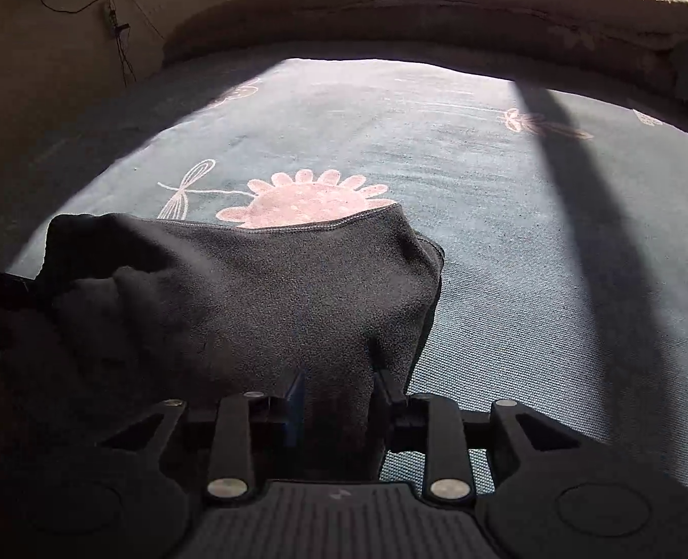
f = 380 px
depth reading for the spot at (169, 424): 7.7 centimeters
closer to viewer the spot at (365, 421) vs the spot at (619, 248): The spot at (365, 421)
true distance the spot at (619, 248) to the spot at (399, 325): 19.0 centimeters
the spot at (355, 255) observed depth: 21.8 centimeters
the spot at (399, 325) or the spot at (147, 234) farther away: The spot at (147, 234)
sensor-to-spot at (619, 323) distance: 18.5 centimeters
